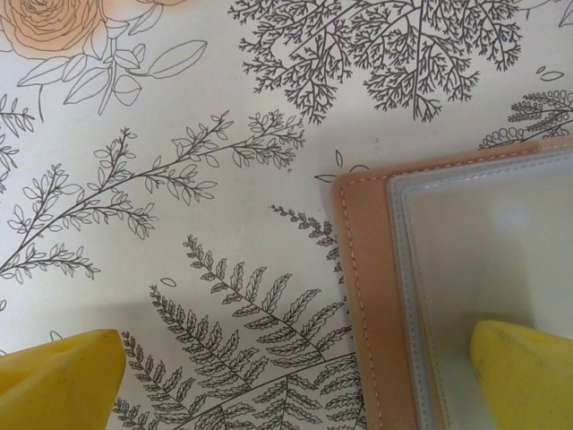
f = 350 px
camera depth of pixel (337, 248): 11 centimetres.
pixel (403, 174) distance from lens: 10 centimetres.
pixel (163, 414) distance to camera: 11 centimetres.
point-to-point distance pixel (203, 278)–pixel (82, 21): 9 centimetres.
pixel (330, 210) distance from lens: 11 centimetres.
